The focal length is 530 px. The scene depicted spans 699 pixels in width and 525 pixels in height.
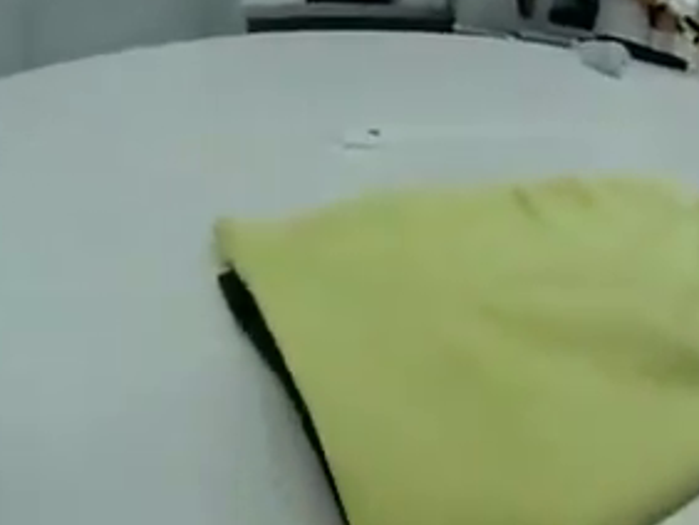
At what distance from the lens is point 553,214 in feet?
0.99

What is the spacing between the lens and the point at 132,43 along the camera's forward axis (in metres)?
0.88

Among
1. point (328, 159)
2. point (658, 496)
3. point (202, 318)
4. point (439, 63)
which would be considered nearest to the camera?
point (658, 496)

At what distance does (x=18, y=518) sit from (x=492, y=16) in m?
2.34

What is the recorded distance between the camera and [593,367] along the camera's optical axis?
0.18m

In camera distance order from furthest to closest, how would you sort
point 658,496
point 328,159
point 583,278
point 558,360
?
1. point 328,159
2. point 583,278
3. point 558,360
4. point 658,496

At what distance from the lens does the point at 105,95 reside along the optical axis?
0.53 m

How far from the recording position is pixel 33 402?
0.549 ft

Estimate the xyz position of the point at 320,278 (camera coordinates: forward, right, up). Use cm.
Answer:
(22.4, -1.2, -0.7)

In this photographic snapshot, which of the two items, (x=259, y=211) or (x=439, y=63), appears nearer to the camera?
(x=259, y=211)

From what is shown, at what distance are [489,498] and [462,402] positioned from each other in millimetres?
39

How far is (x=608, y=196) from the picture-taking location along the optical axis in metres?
0.33

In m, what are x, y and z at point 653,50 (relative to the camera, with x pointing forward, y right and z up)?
(1.298, 0.874, 0.672)

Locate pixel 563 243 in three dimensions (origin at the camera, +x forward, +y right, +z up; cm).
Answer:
(27.0, 11.6, 1.2)

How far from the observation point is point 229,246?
241mm

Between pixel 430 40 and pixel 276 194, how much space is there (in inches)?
29.03

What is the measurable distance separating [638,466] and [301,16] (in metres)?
2.06

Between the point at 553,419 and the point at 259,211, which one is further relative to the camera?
the point at 259,211

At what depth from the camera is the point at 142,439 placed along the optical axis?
0.16 metres

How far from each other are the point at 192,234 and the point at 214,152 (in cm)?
11.9

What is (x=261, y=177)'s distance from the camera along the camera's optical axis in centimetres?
33.1

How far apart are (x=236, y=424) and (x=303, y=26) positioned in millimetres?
2136

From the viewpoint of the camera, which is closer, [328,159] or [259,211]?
[259,211]
